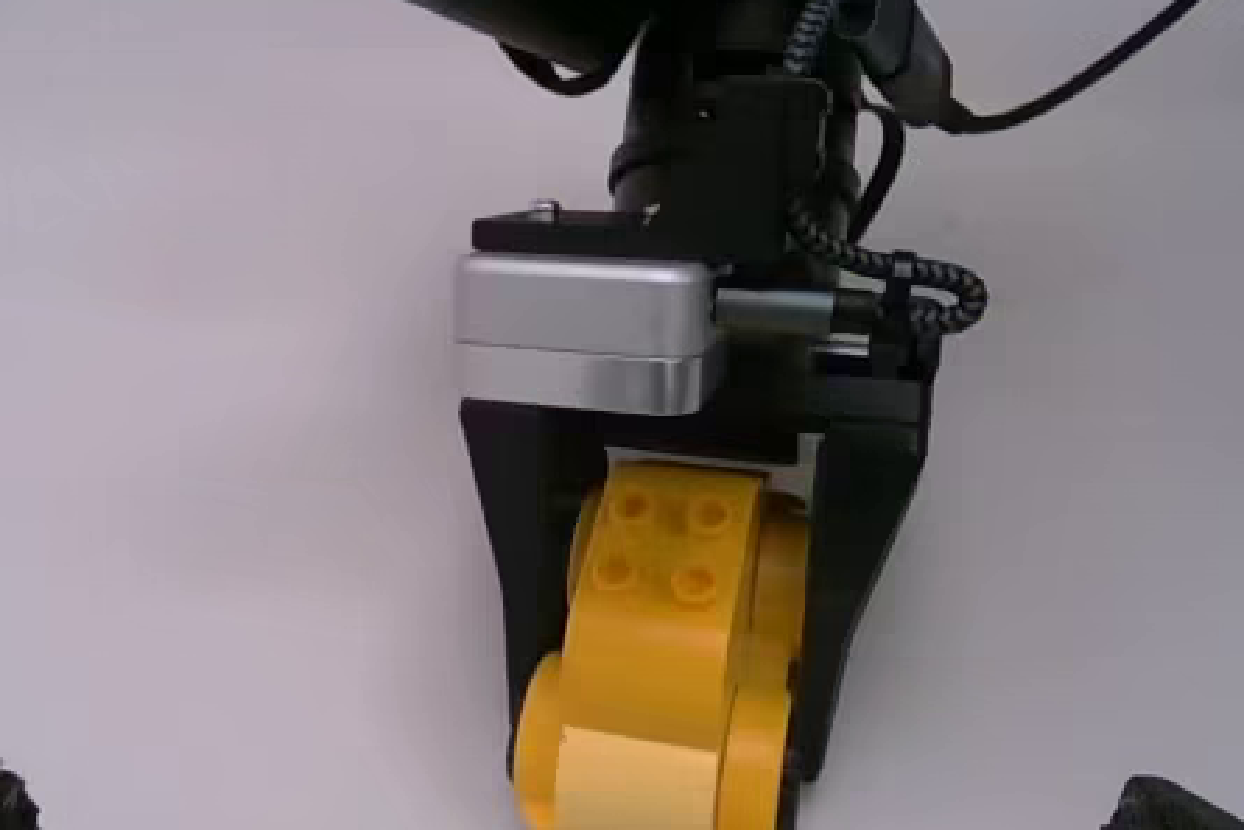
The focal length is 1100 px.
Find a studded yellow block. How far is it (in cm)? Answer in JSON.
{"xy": [652, 727], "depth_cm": 21.8}
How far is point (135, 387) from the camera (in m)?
0.359
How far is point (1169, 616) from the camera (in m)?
0.262
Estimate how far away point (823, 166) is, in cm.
21.5
